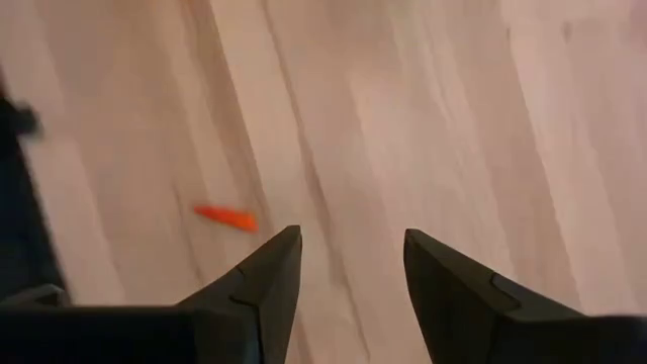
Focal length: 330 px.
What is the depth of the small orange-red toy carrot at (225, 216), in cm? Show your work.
Physical span ≈ 5.6 cm
Endpoints: (193, 209), (257, 223)
Span in the image = √((257 - 193)² + (223 - 209)²) = 66 px
Distance = focal length × physical span / span in the image = 330 × 5.6 / 66 = 28.0 cm
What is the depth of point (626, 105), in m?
0.276
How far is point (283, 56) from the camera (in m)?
0.273
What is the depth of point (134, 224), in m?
0.274
